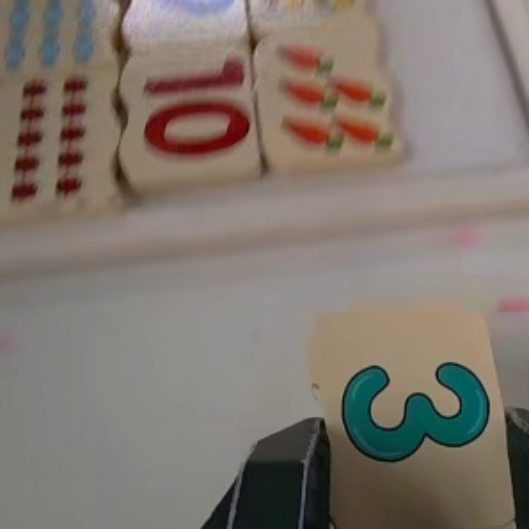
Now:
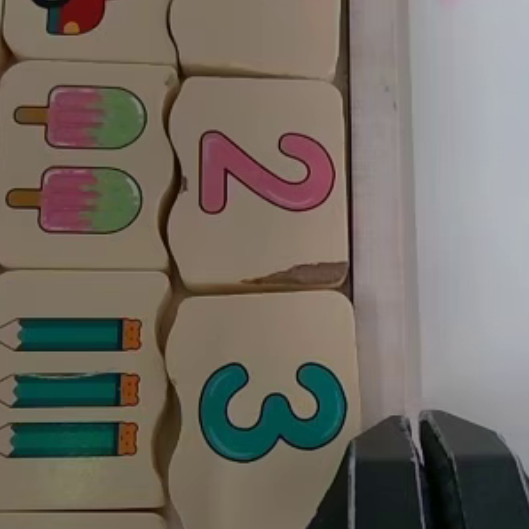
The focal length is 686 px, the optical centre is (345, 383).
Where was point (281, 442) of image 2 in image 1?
moved
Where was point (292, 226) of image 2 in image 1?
out of view
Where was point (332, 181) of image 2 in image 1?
out of view
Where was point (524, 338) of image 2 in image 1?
out of view
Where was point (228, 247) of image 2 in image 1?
out of view
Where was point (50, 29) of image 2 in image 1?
out of view
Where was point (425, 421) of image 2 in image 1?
on the gripper
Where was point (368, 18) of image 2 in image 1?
out of view
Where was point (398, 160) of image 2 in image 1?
out of view
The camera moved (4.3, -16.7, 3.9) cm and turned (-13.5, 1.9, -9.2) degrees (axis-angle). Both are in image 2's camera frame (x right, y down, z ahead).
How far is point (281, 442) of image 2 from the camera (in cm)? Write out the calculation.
Match in image 1: it moved, so can't triangulate
Depth by eye ~ 10.3 cm
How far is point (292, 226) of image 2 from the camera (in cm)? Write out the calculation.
Match in image 1: out of view, so can't triangulate
Depth by eye ~ 10.9 cm
